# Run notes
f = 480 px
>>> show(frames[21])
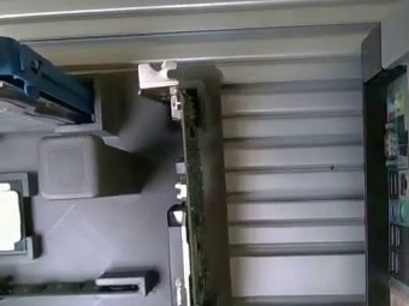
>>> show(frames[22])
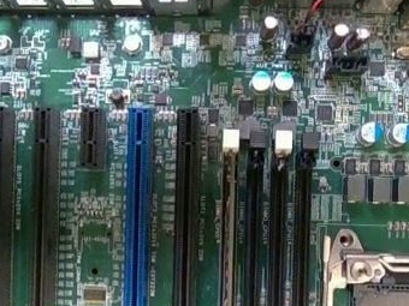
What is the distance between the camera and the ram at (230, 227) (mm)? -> 194 millimetres
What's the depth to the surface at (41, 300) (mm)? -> 191 millimetres
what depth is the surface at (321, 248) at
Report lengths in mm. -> 197 millimetres
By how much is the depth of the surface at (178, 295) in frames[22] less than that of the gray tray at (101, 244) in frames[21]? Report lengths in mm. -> 155 millimetres
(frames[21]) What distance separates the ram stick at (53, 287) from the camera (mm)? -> 340 millimetres
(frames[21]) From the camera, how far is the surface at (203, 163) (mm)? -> 329 millimetres
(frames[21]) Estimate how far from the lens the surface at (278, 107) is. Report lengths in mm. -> 353 millimetres
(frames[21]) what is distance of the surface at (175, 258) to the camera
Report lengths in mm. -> 269 millimetres
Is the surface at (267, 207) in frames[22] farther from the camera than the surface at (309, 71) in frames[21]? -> no
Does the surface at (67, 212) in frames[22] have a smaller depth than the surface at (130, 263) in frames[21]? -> yes
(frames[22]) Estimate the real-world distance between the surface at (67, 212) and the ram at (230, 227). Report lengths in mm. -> 71 millimetres
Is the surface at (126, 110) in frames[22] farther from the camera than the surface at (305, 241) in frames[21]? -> no
